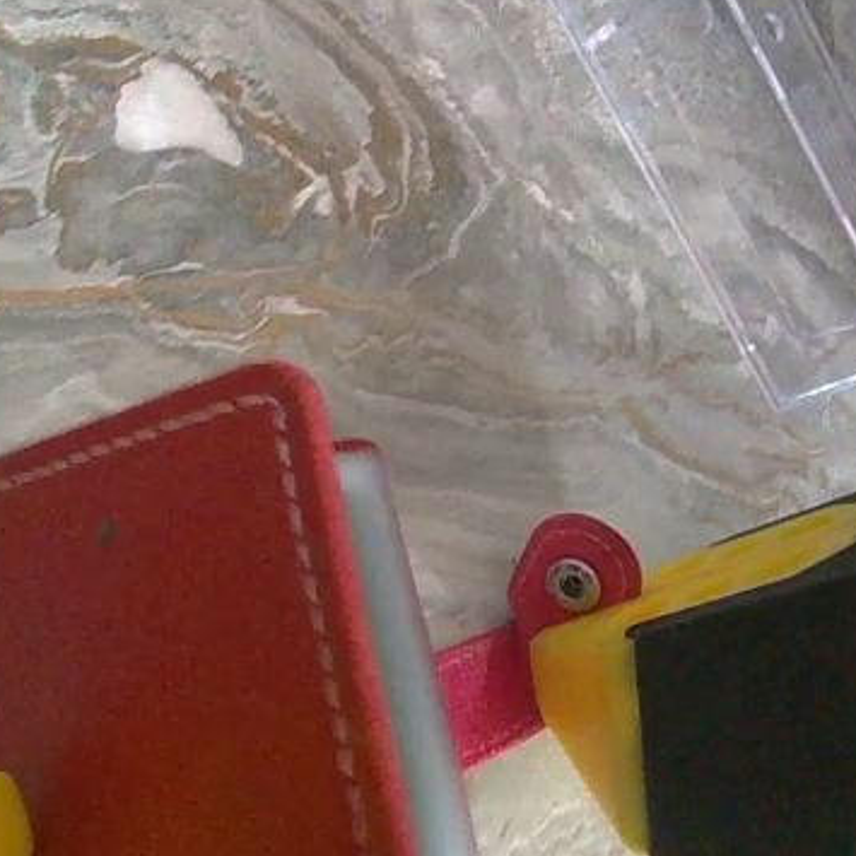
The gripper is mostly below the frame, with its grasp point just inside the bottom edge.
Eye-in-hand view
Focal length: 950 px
In gripper coordinates, how is the wallet @ (x=148, y=613) offset from the fingertips?
3.3 cm left, then 2.1 cm up, then 0.6 cm forward.
